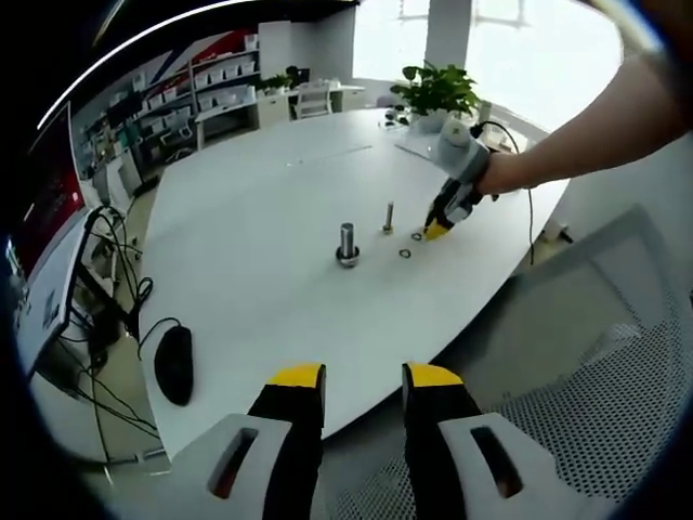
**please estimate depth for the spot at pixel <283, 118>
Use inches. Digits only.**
100.2

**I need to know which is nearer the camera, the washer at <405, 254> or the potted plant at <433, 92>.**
washer

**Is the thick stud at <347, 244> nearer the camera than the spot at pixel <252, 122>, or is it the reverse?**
thick stud at <347, 244>

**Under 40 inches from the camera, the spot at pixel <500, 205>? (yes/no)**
yes

